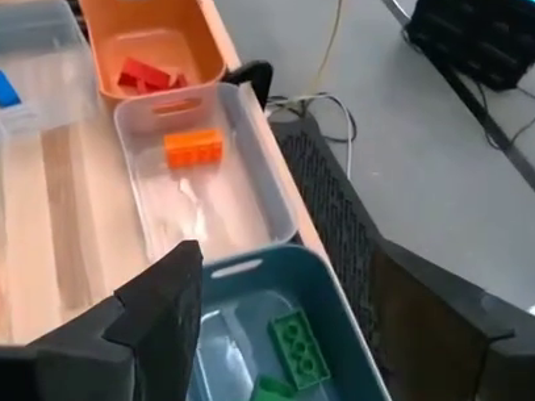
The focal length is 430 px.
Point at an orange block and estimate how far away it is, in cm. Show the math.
Position in the image: (193, 147)
Edge pixels: (165, 153), (222, 144)
Apparent span = sqrt((222 - 165)^2 + (153 - 144)^2) = 58 px
Actual span ≈ 6.5 cm
Depth = focal length * actual span / apparent span = 430 * 6.5 / 58 = 48.2 cm
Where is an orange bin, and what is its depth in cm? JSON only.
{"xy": [196, 28], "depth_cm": 56.6}
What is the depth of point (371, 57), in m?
1.96
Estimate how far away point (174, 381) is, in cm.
8.3
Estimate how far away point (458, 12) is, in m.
1.79
